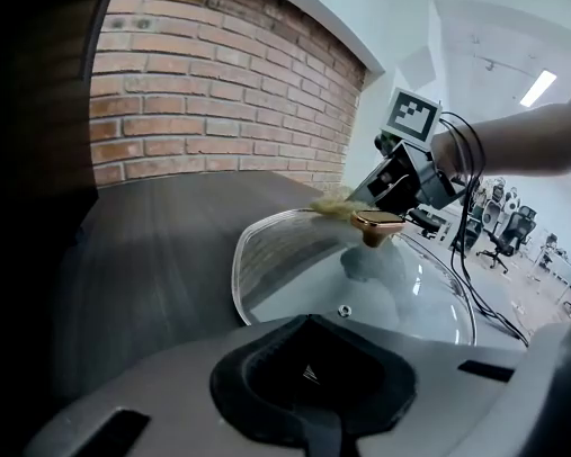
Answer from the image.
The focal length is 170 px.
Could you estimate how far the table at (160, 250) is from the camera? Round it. 7 inches
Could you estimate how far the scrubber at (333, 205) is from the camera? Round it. 10 inches
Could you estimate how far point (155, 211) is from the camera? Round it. 11 inches
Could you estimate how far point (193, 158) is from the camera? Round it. 19 inches
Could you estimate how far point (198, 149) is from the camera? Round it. 19 inches
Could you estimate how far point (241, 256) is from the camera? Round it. 8 inches
